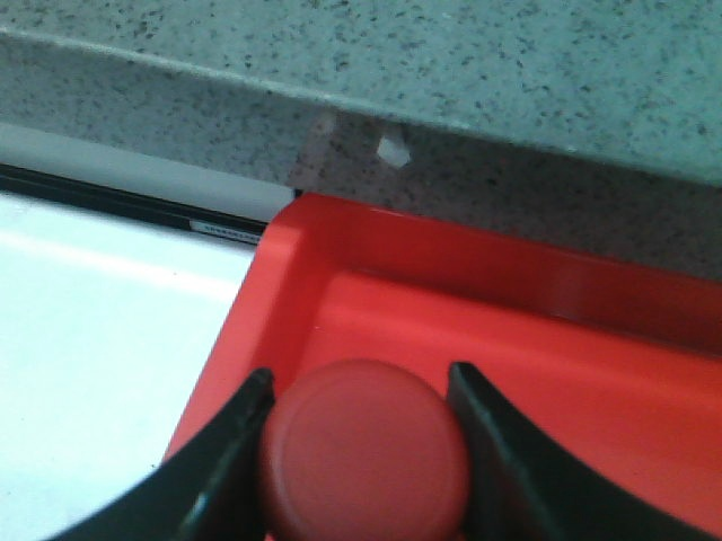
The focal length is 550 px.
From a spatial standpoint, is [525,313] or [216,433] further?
[525,313]

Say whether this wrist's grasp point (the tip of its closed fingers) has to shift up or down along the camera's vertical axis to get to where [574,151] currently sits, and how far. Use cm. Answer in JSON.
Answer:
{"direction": "up", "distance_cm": 5.9}

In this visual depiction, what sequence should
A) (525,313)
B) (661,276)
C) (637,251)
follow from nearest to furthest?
(637,251)
(661,276)
(525,313)

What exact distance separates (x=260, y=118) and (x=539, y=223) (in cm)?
8.9

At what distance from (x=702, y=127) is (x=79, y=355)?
21.4 centimetres

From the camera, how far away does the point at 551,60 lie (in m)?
0.164

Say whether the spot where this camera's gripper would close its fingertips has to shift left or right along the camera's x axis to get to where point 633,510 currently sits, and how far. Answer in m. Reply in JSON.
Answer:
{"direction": "right", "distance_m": 0.029}

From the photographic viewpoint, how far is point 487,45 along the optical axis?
0.166 metres

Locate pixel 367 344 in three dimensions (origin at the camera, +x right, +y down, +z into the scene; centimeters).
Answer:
(0.4, 3.3, 21.0)

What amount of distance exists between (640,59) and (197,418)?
0.552 ft

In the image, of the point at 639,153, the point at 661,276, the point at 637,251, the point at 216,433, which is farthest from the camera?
the point at 661,276

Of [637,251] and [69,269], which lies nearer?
[637,251]

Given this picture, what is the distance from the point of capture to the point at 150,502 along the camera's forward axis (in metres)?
0.069

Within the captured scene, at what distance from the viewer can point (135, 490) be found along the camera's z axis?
0.073 meters

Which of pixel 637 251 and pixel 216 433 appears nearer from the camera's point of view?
pixel 216 433

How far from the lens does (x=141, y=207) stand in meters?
0.237

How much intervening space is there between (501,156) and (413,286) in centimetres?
8.5

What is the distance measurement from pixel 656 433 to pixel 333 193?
5.56 inches

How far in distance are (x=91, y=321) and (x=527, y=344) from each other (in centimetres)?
16.6

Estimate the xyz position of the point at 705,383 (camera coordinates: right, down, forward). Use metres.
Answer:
(0.130, 0.047, 0.210)

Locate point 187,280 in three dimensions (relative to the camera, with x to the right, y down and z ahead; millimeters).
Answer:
(-68, 9, 225)

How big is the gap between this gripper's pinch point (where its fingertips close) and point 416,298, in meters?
0.108

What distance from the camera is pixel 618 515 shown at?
0.210 feet

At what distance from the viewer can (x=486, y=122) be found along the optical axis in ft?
0.484

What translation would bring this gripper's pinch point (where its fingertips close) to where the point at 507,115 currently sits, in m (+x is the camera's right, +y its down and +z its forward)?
(0.037, -0.070, 0.033)

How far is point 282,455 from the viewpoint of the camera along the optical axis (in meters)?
0.085

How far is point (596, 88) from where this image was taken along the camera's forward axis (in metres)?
0.158
